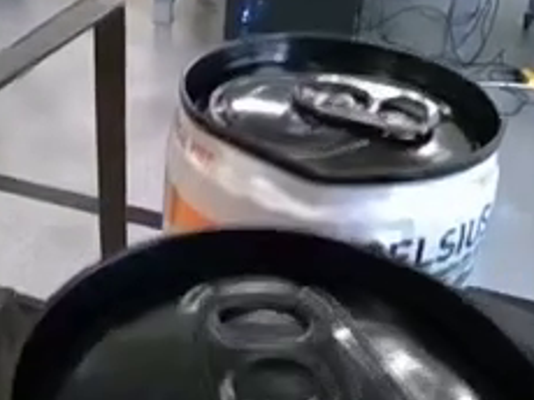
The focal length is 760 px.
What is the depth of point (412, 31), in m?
2.90
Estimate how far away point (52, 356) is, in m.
0.09
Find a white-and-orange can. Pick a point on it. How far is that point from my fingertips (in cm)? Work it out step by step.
Where the fingertips would meet: pixel (242, 334), depth ≈ 10.9 cm
White-and-orange can: pixel (337, 166), depth ≈ 11.6 cm
Ahead = object depth − fingertip depth = 11.6 − 10.9 = 0.7 cm
Right of the fingertips ≈ 1.5 cm
Down from the fingertips ≈ -2.4 cm
Total distance = √(ahead² + right² + down²) = √(0.7² + 1.5² + (-2.4)²) = 2.9 cm
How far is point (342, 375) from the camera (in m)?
0.08
